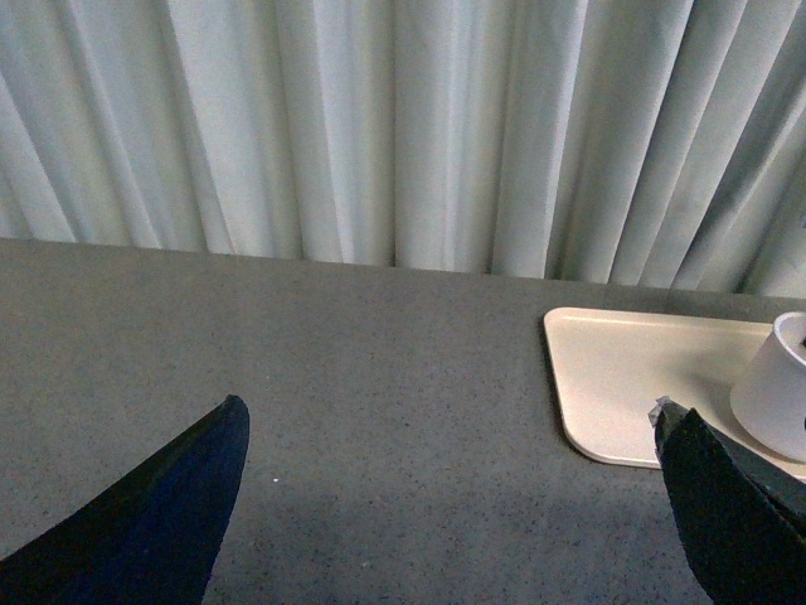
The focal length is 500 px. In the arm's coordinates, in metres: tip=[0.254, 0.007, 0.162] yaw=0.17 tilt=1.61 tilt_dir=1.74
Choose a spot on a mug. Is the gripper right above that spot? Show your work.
Mug: at (768, 397)
Going straight down, the gripper lands: below the image
Error right in the image ≈ 0.269 m
Error up in the image ≈ 0.218 m
Image right, in the arm's axes = (cos(yaw), sin(yaw)) = (cos(0.17), sin(0.17)) = (0.986, 0.169)
Image up, in the arm's axes = (-sin(yaw), cos(yaw)) = (-0.169, 0.986)
Move = error right · image right + error up · image up = 0.269 · (0.986, 0.169) + 0.218 · (-0.169, 0.986) = (0.228, 0.260) m
New position = tip + move = (0.254, 0.007) + (0.228, 0.260) = (0.482, 0.267) m
Length of the move = √(0.228² + 0.260²) = 0.346 m
Lined up (within 0.02 m)? 0.346 ≥ 0.02, so no
